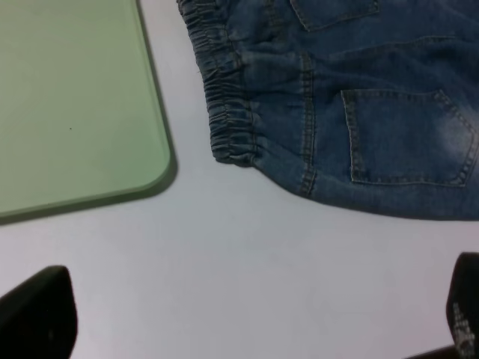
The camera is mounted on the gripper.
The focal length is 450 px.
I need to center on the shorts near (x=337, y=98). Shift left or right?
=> Right, as far as I can tell.
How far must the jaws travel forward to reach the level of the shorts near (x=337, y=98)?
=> Still 35.8 centimeters.
